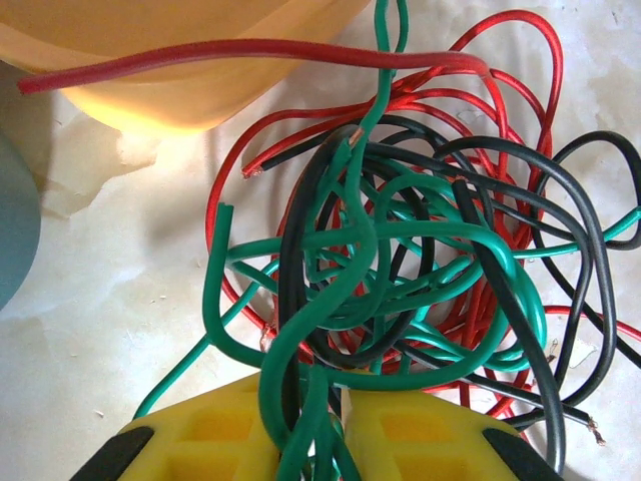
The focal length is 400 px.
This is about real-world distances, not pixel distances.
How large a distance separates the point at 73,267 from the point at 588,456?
0.715 feet

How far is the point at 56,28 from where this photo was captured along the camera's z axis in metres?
0.14

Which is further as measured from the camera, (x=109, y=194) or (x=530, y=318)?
(x=109, y=194)

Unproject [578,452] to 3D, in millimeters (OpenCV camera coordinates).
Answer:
(113, 89, 166)

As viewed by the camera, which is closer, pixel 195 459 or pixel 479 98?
pixel 195 459

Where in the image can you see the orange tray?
[201,81]

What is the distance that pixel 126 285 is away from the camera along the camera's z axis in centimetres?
13.4

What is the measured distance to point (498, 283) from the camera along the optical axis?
0.264 ft

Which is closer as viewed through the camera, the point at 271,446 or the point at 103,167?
the point at 271,446

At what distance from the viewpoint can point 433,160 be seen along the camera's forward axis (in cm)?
11.5

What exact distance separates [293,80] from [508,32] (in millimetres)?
112

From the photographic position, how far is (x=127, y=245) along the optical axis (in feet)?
0.45

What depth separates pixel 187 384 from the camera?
135mm

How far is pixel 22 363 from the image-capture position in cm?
12.4

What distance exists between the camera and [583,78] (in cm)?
19.6

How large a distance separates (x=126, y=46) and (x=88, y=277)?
0.274 ft

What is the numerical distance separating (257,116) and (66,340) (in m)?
0.10

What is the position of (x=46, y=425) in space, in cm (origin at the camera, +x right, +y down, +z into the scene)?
(-8.5, 5.7, 12.3)
